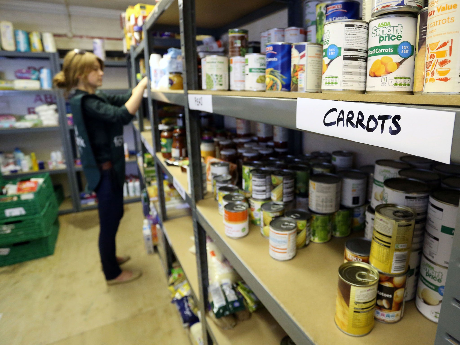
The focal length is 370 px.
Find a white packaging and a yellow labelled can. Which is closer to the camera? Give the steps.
White packaging: at (391, 54), depth: about 51.4 cm
Yellow labelled can: at (356, 298), depth: about 61.6 cm
Compare the depths: 51.4 < 61.6
Closer to the camera: white packaging
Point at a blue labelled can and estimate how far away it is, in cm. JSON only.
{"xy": [278, 66], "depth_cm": 74.6}
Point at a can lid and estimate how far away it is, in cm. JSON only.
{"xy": [358, 273], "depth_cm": 66.0}
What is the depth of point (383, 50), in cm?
51.7
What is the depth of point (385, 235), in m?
0.646
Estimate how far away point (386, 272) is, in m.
0.650
